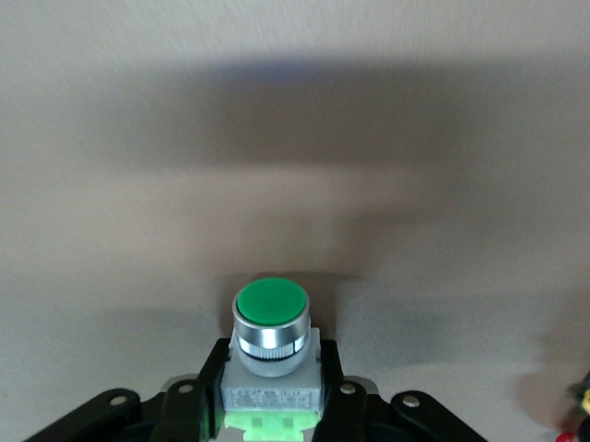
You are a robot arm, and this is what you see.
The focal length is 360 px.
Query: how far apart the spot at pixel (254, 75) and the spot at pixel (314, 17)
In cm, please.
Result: 2.3
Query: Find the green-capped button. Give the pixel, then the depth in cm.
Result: (269, 336), 11.7 cm
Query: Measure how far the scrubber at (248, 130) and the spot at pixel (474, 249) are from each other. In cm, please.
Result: scrubber not visible
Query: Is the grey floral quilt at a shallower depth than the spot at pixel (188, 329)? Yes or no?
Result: not in frame
